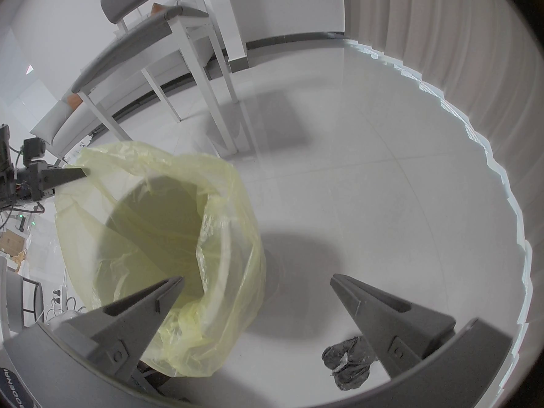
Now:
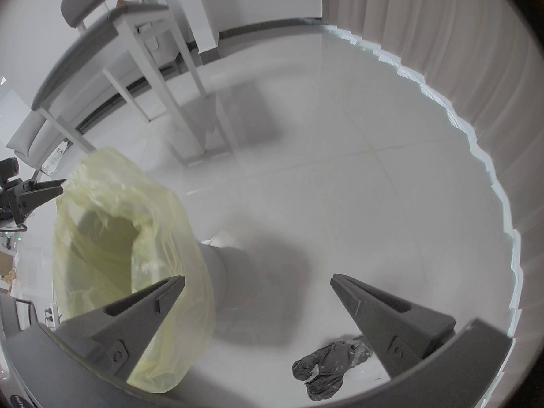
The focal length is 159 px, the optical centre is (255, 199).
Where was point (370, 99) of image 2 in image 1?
[391, 111]
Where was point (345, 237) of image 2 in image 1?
[370, 237]
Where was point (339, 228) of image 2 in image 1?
[364, 228]
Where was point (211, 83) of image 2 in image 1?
[239, 91]
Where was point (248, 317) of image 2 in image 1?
[273, 311]
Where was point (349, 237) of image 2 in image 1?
[373, 237]
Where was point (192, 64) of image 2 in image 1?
[226, 70]
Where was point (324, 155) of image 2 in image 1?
[350, 161]
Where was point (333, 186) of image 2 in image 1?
[359, 190]
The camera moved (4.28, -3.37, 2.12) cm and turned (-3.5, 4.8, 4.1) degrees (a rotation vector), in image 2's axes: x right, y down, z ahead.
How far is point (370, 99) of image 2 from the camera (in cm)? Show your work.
Same point in image 1: (391, 111)
Lens distortion: too large to triangulate
Depth ≈ 47.7 cm
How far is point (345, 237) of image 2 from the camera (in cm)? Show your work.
Same point in image 1: (370, 237)
Lens distortion: too large to triangulate
Depth ≈ 31.5 cm
